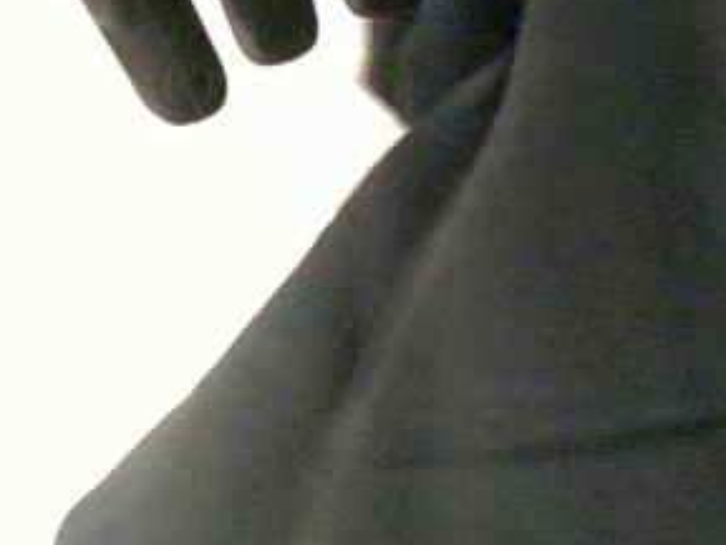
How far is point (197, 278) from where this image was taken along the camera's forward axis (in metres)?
0.726

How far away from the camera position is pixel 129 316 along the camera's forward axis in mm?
706

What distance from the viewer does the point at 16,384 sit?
67.9 centimetres

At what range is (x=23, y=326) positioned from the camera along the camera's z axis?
67.7 cm

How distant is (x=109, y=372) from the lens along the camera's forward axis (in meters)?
0.644

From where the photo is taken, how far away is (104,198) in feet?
2.263

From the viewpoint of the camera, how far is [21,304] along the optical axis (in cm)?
67.5
